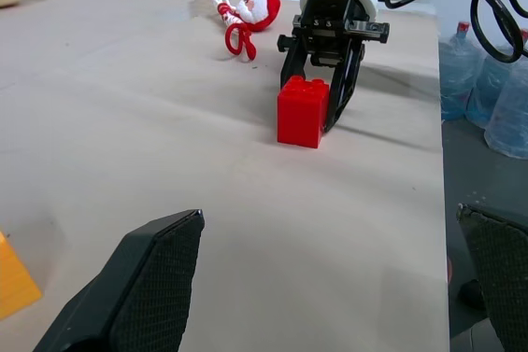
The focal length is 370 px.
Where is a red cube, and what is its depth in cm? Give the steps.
Location: (303, 113)
Endpoints: (295, 144), (306, 79)
Apparent span = sqrt((306 - 295)**2 + (144 - 79)**2) = 66 px
Actual span ~ 4.8 cm
Depth = focal length * actual span / apparent span = 370 * 4.8 / 66 = 26.9 cm
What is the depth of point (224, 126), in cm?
29.8
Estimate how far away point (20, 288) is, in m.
0.158
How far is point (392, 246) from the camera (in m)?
0.200
